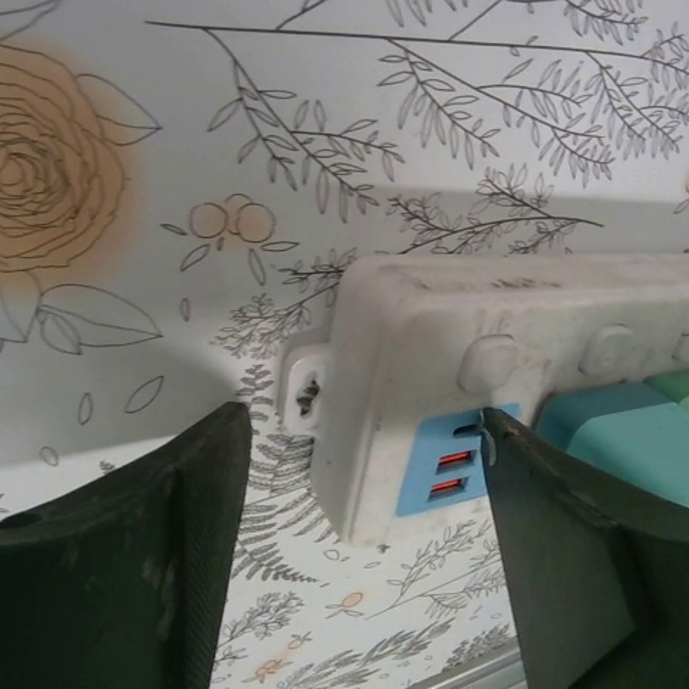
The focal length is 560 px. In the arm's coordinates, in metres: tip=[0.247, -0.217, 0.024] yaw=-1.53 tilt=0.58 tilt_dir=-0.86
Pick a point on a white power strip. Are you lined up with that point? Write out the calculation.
White power strip: at (439, 336)
Spot straight below the gripper: (363, 416)
Gap right in the image: about 0.012 m
Gap up in the image: about 0.030 m
Image right, in the arm's axes = (cos(yaw), sin(yaw)) = (cos(-1.53), sin(-1.53)) = (0.041, -0.999)
Image up, in the arm's axes = (-sin(yaw), cos(yaw)) = (0.999, 0.041)
Move = gap right * image right + gap up * image up = 0.012 * (0.041, -0.999) + 0.030 * (0.999, 0.041) = (0.030, -0.011) m
New position = tip + move = (0.247, -0.217) + (0.030, -0.011) = (0.277, -0.228) m
Length of the move = sqrt(0.030^2 + (-0.011)^2) = 0.032 m
Lined up (within 0.02 m)? 0.032 >= 0.02, so no
